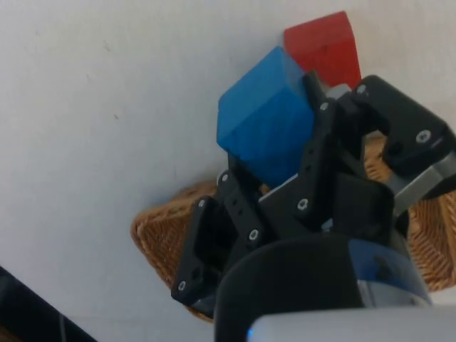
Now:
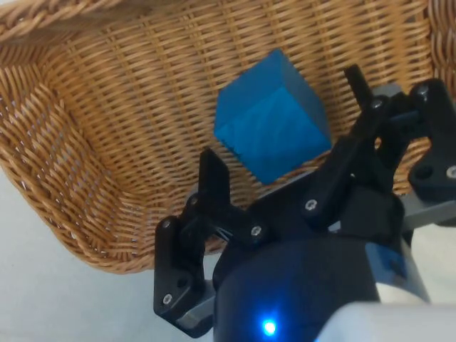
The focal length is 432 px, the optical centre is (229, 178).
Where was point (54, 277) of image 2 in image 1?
[165, 315]
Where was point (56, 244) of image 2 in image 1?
[169, 296]
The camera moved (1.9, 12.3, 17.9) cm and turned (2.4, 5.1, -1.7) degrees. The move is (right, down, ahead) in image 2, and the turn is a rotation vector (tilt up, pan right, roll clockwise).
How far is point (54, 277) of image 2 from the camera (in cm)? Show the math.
Same point in image 1: (165, 315)
Lens distortion: small
Corrected for the turn = (165, 315) rotated by (-2.4, -5.1, 1.7) degrees = (119, 335)
Parallax in x = 119 - 54 = 65 px
Pixels from centre = 119 - 229 = -110 px
Depth = (focal length * move right - pixels from centre * move ahead) / parallax = (432 * 1.9 - (-110) * 17.9) / 65 = (820.8 - (-1969)) / 65 = 2789.8 / 65 = 42.9 cm
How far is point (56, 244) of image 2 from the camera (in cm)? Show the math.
Same point in image 1: (169, 296)
Lens distortion: small
Corrected for the turn = (169, 296) rotated by (-2.4, -5.1, 1.7) degrees = (124, 315)
Parallax in y = 315 - 244 = 71 px
Pixels from centre = 315 - 178 = 137 px
Depth = (focal length * move down - pixels from centre * move ahead) / parallax = (432 * 12.3 - 137 * 17.9) / 71 = (5313.6 - 2452.3) / 71 = 2861.3 / 71 = 40.3 cm
